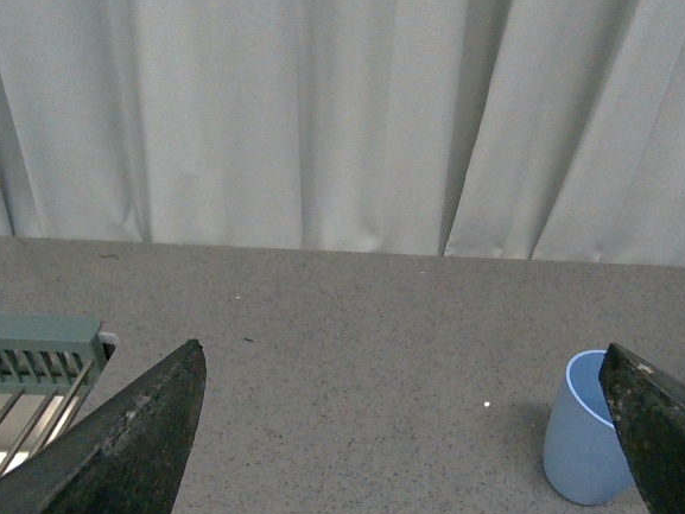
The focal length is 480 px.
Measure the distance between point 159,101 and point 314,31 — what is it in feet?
0.645

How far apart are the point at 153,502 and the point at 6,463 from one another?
1.448ft

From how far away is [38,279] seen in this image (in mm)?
581

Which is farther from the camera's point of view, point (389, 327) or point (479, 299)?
point (479, 299)

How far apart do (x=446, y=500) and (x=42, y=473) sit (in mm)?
359

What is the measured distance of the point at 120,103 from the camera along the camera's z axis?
22.66 inches

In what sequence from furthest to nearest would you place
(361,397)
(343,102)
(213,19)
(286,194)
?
(286,194) → (343,102) → (213,19) → (361,397)

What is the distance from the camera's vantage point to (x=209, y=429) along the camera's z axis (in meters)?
0.407

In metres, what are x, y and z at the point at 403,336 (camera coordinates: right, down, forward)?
(0.067, 0.088, 0.520)

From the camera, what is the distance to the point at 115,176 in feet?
2.040

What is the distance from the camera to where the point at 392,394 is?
44.8 centimetres

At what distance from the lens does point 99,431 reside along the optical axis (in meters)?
0.071

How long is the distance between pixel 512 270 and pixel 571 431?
1.099ft

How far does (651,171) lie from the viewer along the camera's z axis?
60.0 centimetres

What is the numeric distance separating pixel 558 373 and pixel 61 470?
1.653 feet

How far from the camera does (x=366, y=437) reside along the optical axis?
40.6 cm

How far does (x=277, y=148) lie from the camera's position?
1.921 ft

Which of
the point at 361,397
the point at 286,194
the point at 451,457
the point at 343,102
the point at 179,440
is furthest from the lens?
the point at 286,194

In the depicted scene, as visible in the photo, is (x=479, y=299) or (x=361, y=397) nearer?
(x=361, y=397)

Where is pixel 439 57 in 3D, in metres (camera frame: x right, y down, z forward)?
(0.107, -0.218, 0.521)

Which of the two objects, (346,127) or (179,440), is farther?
(346,127)

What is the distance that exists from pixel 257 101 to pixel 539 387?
438mm

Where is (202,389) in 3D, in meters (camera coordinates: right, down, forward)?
(-0.029, 0.028, 0.099)
